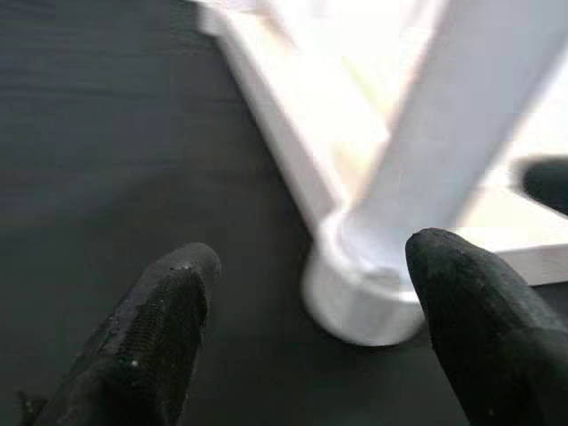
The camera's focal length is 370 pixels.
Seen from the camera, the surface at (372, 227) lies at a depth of 5.5 in.
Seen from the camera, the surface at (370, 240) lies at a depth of 5.7 in.
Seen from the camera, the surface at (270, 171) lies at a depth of 10.0 in.
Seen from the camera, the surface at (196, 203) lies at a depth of 8.6 in.
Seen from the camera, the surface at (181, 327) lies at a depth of 2.9 in.
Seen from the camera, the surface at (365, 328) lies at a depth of 6.2 in.
